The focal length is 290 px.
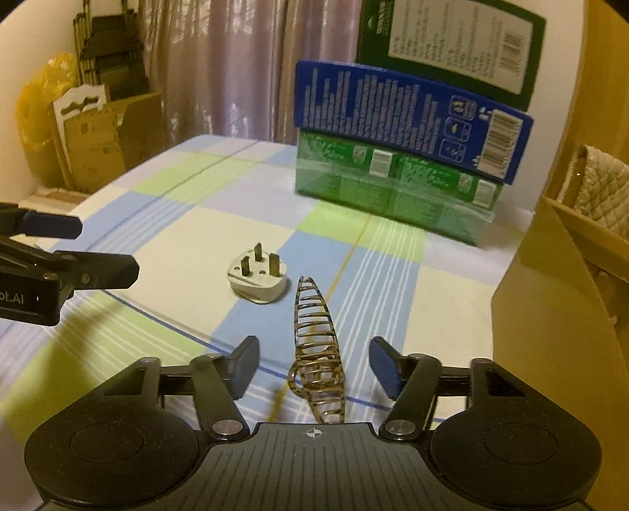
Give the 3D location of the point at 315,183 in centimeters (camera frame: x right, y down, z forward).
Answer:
(0.2, -11.7, 38.0)

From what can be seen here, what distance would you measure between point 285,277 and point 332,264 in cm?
6.0

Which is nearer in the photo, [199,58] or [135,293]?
[135,293]

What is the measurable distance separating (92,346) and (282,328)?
17.0cm

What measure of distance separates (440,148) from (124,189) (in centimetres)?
46.4

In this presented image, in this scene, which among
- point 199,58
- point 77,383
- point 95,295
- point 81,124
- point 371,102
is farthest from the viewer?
point 199,58

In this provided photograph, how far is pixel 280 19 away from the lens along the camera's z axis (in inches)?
37.81

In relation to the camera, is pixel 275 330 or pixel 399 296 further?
pixel 399 296

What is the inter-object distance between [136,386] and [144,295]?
8.15 inches

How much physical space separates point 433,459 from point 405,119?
326 millimetres

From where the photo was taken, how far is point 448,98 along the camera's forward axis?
0.251 metres

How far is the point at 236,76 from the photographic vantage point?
3.967ft

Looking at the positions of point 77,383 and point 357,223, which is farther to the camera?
point 357,223

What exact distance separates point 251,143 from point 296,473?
61.7cm

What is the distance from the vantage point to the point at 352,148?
333 millimetres

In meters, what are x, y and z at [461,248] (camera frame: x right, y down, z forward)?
(0.187, -0.029, 0.341)

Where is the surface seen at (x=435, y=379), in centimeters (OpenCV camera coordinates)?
(3.6, 3.2, 7.7)

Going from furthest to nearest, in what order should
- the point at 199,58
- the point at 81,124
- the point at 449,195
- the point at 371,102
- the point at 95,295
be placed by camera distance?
the point at 199,58 → the point at 81,124 → the point at 449,195 → the point at 371,102 → the point at 95,295

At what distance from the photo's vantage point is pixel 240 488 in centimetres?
3.9

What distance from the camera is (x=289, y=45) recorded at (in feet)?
3.310

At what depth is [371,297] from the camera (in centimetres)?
26.9

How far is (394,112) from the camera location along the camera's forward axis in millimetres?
285

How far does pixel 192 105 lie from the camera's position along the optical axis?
1.362 m
